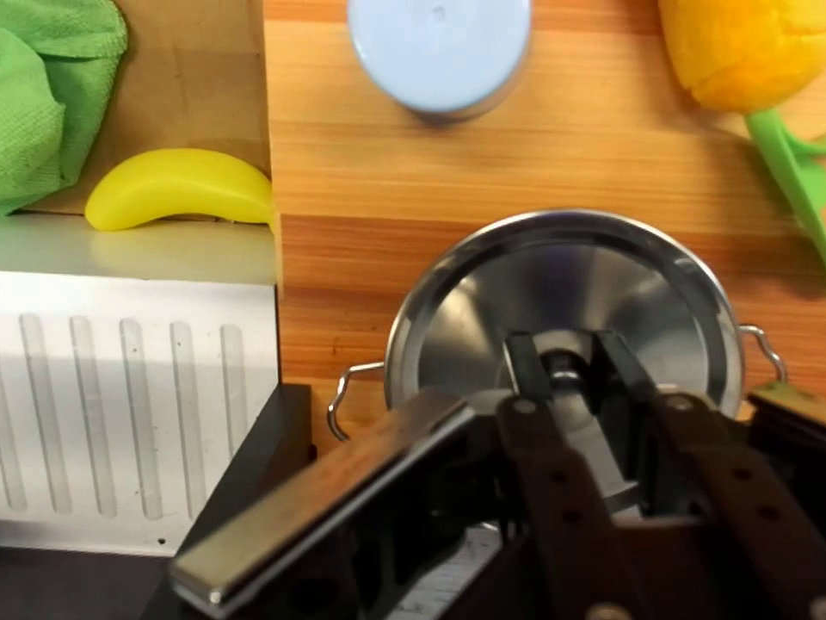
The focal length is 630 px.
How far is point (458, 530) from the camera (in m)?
0.117
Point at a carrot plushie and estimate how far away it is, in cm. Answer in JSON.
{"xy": [751, 46], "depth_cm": 15.8}
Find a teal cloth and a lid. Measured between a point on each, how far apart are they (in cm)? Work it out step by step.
Teal cloth: at (13, 91), depth ≈ 24.3 cm
Lid: at (441, 48), depth ≈ 13.2 cm
Gap in the image plane ≈ 17.1 cm
Depth gap = 24.3 - 13.2 = 11.1 cm
Distance = √(gap in the image plane² + depth gap²) = √(17.1² + 11.1²) = 20.4 cm
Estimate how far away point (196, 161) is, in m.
0.285
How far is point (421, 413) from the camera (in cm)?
12.2
